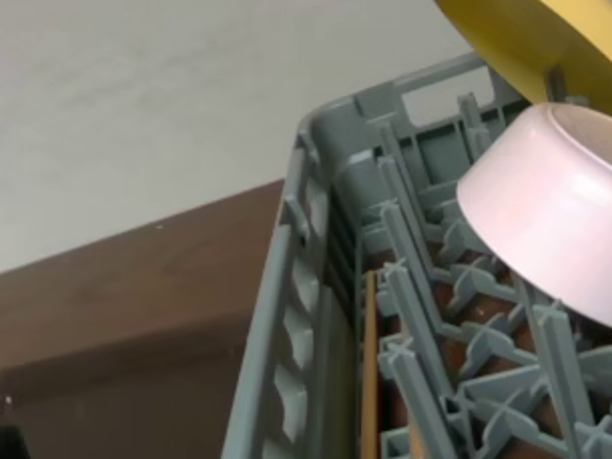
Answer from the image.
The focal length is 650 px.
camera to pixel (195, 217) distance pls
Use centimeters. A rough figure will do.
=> 63 centimeters.
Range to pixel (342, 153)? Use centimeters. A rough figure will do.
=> 46 centimeters.
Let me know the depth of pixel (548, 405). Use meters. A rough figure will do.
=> 0.28 meters.
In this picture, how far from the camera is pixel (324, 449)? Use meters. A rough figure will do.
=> 0.26 meters.
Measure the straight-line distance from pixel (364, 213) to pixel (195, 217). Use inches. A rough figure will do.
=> 9 inches.
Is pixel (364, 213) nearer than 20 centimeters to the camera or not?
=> No.
